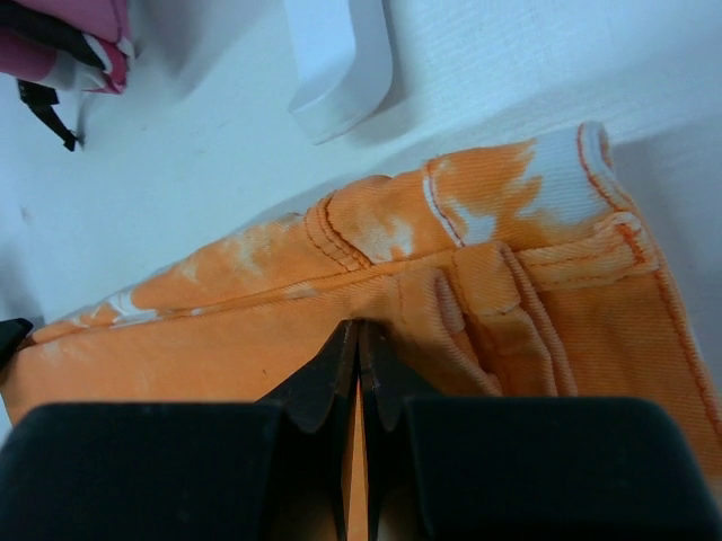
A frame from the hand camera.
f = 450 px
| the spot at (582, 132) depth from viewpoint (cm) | 9.3 |
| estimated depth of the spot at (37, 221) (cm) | 36.2 |
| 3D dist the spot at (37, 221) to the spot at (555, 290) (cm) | 40.4 |
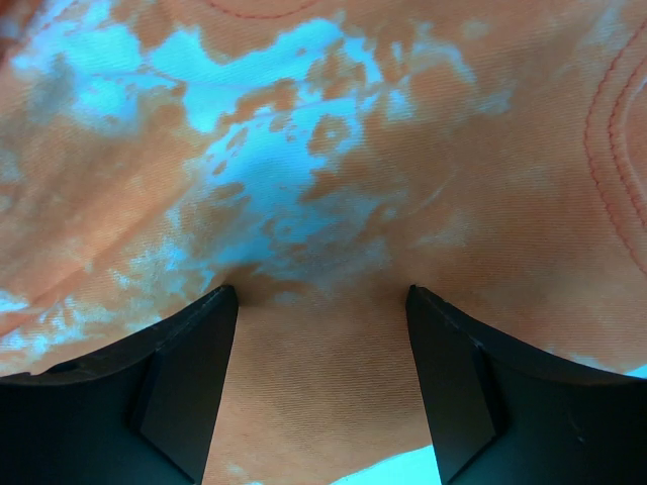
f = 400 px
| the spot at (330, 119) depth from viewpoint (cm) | 12.3 |
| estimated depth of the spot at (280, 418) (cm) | 16.3 |
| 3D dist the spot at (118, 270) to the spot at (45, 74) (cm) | 6.7 |
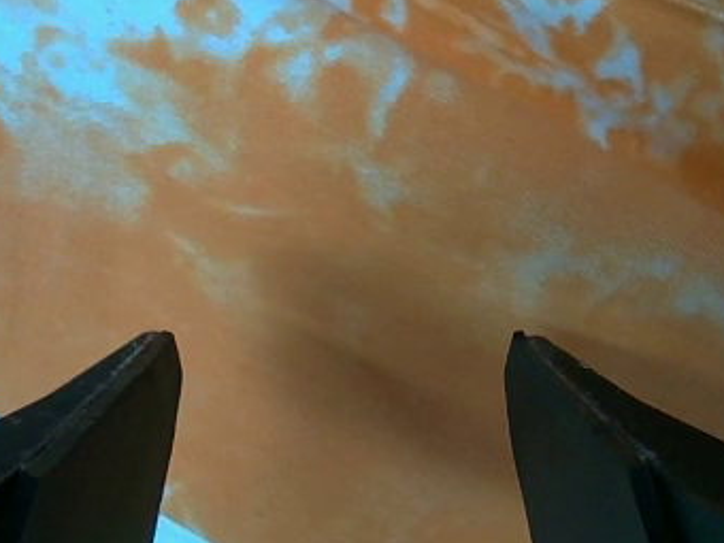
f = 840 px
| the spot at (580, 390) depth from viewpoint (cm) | 11.0 |
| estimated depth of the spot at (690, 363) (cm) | 16.4 |
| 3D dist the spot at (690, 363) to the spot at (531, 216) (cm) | 4.2 |
